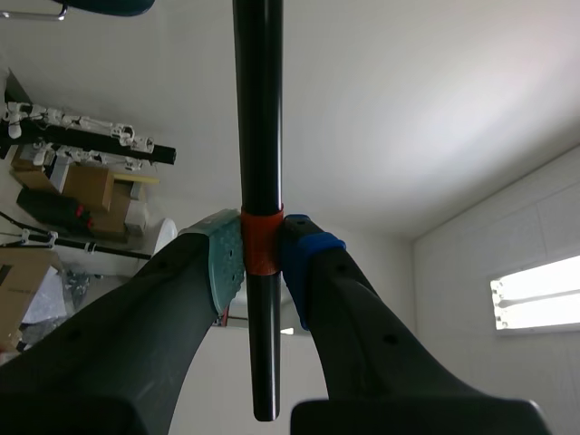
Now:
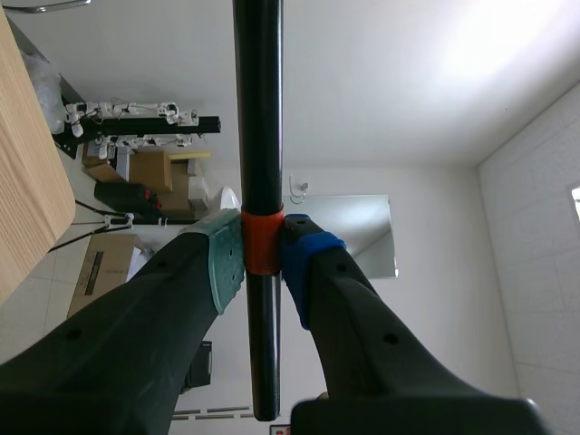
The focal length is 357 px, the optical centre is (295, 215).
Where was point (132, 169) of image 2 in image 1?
[69, 181]
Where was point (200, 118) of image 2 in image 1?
[156, 146]
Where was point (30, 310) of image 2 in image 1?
out of view
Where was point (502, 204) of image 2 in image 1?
[431, 280]
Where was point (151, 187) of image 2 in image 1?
[86, 203]
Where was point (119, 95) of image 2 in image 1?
[73, 106]
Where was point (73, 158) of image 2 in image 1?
[3, 158]
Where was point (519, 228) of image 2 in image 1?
[443, 307]
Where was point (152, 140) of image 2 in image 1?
[99, 157]
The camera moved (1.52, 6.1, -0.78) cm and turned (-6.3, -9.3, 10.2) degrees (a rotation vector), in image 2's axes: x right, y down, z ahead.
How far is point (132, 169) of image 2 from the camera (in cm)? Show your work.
Match in image 1: (69, 181)
Lens distortion: small
With the camera's turn undone = (69, 181) rotated by (6.3, 9.3, -10.2) degrees = (136, 178)
Disparity in y = 178 − 169 = 9 px, too small to triangulate
Depth by eye ≈ 219.8 cm
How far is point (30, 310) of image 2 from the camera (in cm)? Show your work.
Match in image 1: out of view, so can't triangulate
Depth by eye ≈ 150.3 cm
